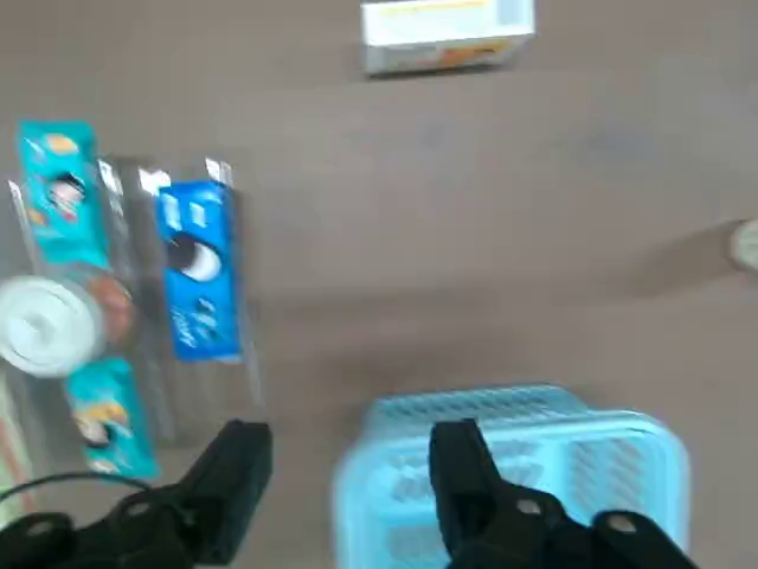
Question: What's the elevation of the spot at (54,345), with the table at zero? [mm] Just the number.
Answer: 177

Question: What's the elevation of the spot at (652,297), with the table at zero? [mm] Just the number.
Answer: 0

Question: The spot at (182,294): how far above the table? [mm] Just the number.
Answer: 85

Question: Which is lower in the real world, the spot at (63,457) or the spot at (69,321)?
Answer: spot at (63,457)

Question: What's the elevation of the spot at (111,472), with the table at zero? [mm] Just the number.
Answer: 123

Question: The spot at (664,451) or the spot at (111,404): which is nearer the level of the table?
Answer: spot at (111,404)

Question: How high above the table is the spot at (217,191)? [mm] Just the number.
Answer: 84

